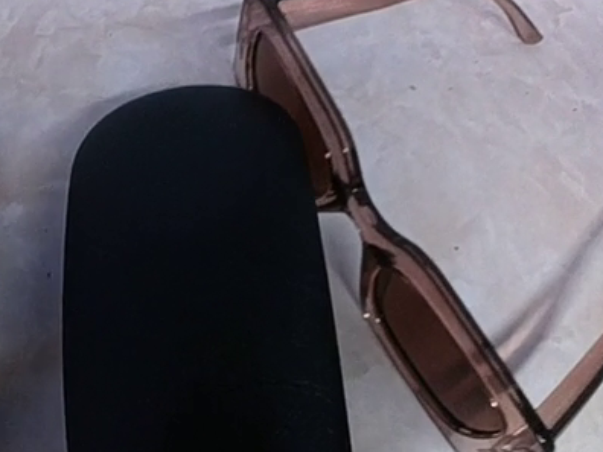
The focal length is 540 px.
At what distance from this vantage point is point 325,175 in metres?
0.14

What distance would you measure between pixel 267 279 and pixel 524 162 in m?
0.13

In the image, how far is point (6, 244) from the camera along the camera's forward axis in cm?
13.6

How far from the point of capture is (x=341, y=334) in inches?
5.93

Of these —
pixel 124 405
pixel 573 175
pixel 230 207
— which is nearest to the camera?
pixel 124 405

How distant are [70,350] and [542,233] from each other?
0.523ft

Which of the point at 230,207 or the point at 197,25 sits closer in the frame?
the point at 230,207

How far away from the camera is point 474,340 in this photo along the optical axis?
0.358ft

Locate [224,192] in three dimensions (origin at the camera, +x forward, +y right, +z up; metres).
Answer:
(0.122, -0.018, 0.008)

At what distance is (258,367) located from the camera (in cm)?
10.6

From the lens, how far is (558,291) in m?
0.17

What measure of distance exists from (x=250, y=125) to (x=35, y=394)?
8.9cm

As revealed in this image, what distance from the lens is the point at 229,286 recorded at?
0.11 metres

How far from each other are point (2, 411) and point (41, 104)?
0.313 feet

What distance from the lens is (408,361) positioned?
0.14m

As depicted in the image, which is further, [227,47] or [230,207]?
[227,47]

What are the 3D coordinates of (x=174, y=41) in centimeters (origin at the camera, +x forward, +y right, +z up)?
(17.7, -4.3, 6.5)

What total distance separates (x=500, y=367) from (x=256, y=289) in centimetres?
5.5

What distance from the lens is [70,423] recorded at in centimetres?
10.2

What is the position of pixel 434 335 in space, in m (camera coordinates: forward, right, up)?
(0.122, 0.032, -0.025)

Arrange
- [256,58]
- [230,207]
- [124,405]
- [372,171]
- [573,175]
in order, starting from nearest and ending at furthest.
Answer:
[124,405] → [230,207] → [256,58] → [372,171] → [573,175]

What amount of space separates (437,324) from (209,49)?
12.1cm

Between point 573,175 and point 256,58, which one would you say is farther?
point 573,175
